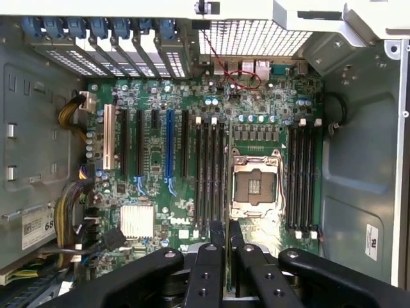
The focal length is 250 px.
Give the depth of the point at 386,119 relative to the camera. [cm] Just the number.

21.9

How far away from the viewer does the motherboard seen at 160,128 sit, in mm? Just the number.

343

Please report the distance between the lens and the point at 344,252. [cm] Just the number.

28.1

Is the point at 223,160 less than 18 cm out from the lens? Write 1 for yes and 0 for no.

0

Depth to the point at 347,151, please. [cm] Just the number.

28.6

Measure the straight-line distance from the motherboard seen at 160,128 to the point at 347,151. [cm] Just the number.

23.2

